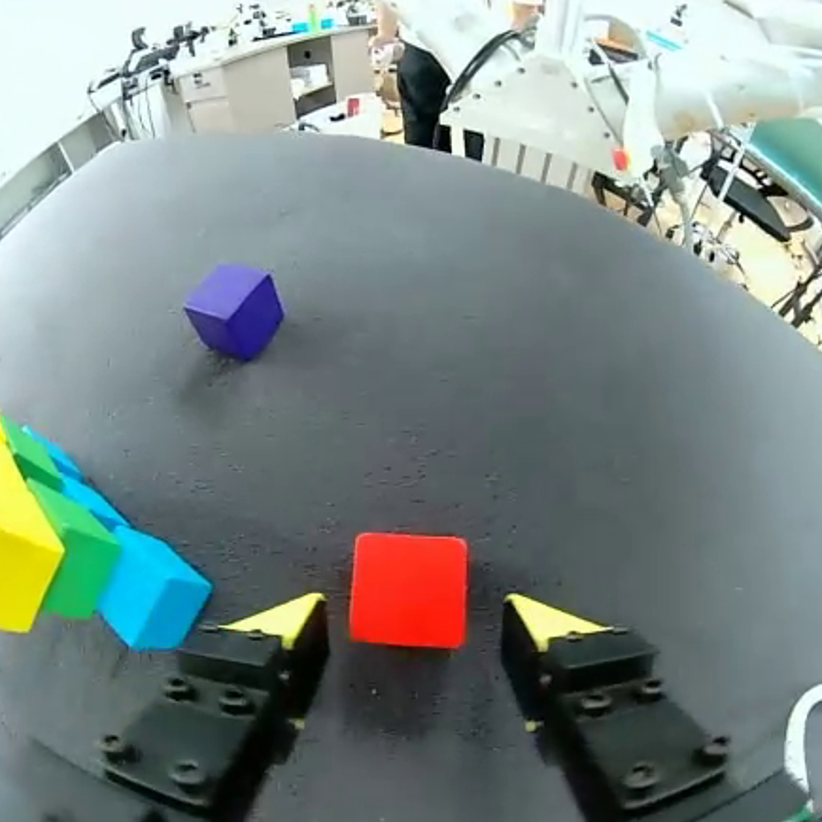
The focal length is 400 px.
**Question:** the loose red cube seen at (409, 590), width
Give it in inches.
**Answer:** about 1.2 inches

**Question:** The loose red cube seen at (409, 590) is how far from the camera in inches?
**Answer:** about 4.0 inches

**Question:** So how far away from us is the purple cube seen at (237, 310) in this picture in inches?
**Answer:** about 5.7 inches

